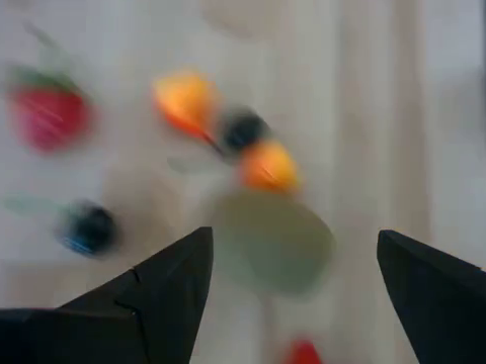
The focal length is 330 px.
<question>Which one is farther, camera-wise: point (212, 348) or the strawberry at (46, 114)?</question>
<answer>Point (212, 348) is farther.</answer>
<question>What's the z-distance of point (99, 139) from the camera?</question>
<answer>Depth: 175 millimetres.</answer>
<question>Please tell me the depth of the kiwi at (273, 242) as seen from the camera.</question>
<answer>Roughly 143 millimetres.</answer>
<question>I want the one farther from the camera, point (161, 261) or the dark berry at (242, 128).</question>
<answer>The dark berry at (242, 128) is the more distant one.</answer>
